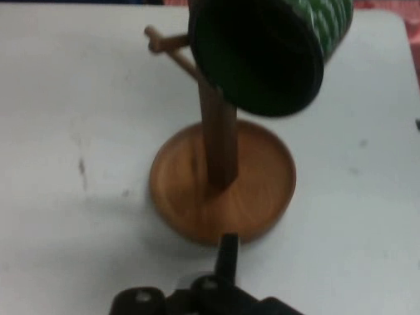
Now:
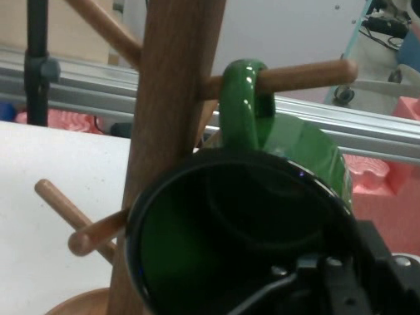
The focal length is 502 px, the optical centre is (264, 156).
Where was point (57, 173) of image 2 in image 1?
hidden
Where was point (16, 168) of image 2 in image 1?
[142, 40]
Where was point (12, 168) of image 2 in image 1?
[139, 40]
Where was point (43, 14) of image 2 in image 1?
out of view
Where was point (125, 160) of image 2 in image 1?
hidden
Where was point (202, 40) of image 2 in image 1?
out of view
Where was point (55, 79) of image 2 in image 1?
out of view
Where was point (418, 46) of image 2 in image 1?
out of view
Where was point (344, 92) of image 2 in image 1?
out of view
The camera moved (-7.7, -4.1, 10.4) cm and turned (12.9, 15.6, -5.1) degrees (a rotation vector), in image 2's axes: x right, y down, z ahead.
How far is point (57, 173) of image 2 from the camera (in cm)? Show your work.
Same point in image 1: hidden, so can't triangulate
Depth ≈ 53.2 cm
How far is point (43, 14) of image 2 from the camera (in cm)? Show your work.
Same point in image 1: out of view, so can't triangulate
Depth ≈ 58.8 cm
